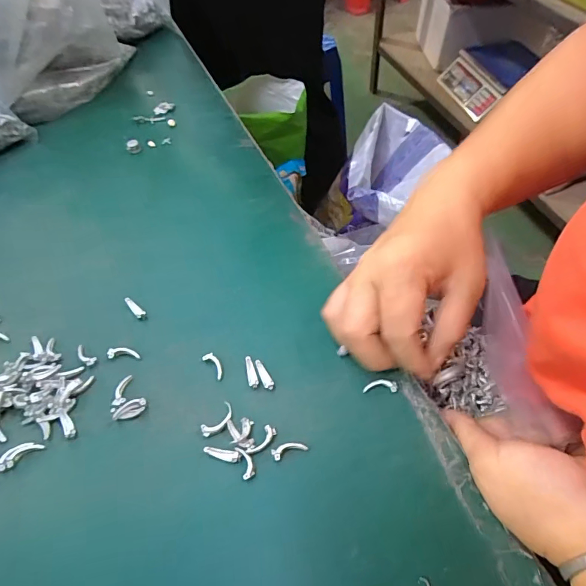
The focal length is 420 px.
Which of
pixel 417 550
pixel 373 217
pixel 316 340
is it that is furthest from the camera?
pixel 373 217

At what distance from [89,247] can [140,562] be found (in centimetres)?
23.4

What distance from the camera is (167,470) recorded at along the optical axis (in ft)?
0.775

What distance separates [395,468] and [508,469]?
0.058 metres

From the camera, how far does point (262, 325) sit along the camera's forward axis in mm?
291

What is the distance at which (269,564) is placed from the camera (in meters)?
0.206

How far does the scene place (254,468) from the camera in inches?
9.10

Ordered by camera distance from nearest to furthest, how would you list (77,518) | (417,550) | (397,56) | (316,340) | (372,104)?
(417,550) → (77,518) → (316,340) → (397,56) → (372,104)

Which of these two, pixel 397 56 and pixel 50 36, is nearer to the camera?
pixel 50 36

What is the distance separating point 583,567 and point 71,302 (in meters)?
0.337

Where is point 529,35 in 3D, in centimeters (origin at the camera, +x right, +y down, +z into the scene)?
(75.1, -81.4, 134.5)

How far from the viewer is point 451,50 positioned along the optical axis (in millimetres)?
1369

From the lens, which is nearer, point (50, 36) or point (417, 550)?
point (417, 550)

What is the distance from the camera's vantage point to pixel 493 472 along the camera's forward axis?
204mm

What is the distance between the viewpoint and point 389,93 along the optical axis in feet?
5.836

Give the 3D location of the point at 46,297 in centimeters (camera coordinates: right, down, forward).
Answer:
(-17.8, 0.4, 32.1)

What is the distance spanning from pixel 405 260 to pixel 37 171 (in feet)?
1.170

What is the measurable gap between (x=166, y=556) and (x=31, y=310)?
0.652ft

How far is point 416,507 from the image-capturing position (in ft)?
0.706

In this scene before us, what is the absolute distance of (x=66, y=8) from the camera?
0.420 metres

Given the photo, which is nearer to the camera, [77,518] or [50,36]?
[77,518]

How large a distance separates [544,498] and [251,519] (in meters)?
0.143

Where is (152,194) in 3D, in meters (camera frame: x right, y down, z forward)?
(-0.124, -0.087, 0.393)
